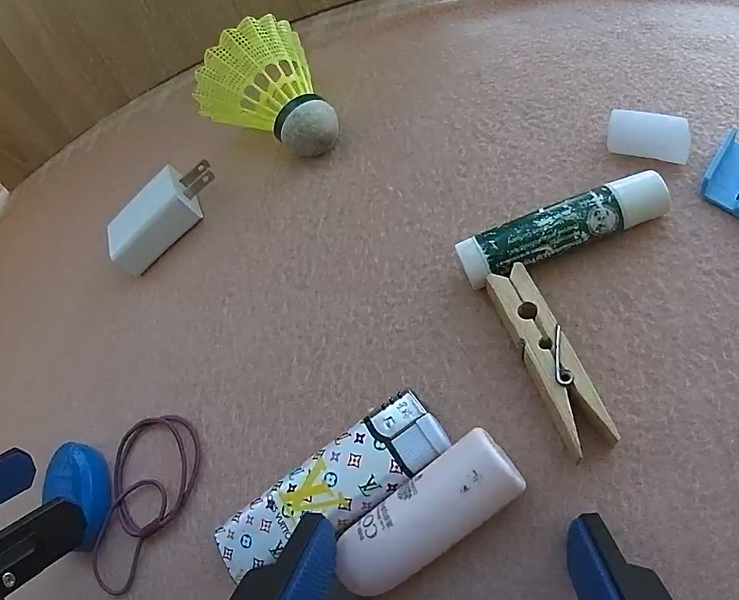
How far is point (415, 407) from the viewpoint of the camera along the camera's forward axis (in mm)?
130

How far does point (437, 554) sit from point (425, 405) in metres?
0.045

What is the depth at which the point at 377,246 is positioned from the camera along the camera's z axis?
175 millimetres

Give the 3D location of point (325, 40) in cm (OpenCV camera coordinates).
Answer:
(-3.4, -16.9, 28.0)

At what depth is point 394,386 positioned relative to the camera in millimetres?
147

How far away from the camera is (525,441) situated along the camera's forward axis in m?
0.123

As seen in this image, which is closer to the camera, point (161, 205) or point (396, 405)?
point (396, 405)

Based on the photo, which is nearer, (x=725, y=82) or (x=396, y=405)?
(x=396, y=405)

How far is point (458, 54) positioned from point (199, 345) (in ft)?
0.593

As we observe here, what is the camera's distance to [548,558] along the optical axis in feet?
0.346

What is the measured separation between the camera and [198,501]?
6.21 inches

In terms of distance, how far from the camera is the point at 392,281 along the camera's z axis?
0.165 meters

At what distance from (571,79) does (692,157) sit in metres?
0.065

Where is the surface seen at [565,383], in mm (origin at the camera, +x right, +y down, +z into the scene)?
(50, 20, 114)

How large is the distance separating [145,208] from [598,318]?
0.678 ft

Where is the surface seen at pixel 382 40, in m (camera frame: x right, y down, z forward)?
(0.001, -0.151, 0.250)

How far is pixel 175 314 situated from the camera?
0.679 ft

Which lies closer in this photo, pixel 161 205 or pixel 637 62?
pixel 637 62

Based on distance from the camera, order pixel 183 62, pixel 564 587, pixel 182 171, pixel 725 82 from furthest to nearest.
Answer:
pixel 183 62 > pixel 182 171 > pixel 725 82 > pixel 564 587

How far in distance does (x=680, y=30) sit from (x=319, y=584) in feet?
0.899

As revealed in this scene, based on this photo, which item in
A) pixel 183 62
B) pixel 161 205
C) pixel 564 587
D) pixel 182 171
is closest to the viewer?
pixel 564 587

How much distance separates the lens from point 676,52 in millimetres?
171

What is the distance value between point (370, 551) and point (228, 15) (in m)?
0.371
